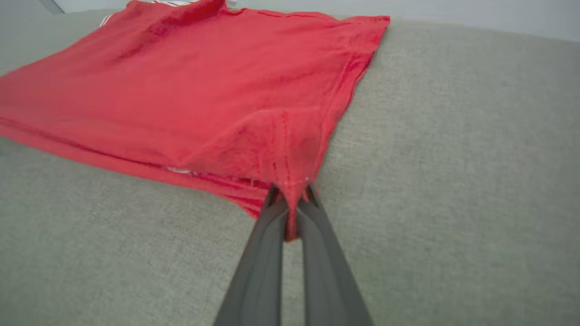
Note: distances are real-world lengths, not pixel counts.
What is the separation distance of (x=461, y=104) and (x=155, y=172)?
0.844ft

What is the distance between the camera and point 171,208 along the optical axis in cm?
16.0

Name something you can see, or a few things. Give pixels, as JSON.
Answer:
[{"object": "red hem", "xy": [290, 150]}]

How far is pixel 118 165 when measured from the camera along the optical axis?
182mm

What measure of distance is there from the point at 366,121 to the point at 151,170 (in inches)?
6.97

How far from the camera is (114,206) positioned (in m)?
0.166

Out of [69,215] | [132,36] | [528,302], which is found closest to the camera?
[528,302]

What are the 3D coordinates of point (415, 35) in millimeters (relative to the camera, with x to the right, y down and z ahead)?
(143, -140, 243)

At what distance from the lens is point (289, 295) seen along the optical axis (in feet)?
0.421

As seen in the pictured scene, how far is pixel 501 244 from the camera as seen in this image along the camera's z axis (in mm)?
130

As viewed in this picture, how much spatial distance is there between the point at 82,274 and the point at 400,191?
0.230 m

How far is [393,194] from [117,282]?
19.5cm

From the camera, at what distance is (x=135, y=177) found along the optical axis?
17.5 centimetres

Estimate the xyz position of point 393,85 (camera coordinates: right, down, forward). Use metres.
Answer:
(0.095, -0.068, 0.199)

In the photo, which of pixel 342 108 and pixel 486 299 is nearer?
pixel 486 299

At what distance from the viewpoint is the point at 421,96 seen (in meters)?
0.189

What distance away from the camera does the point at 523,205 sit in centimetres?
13.9
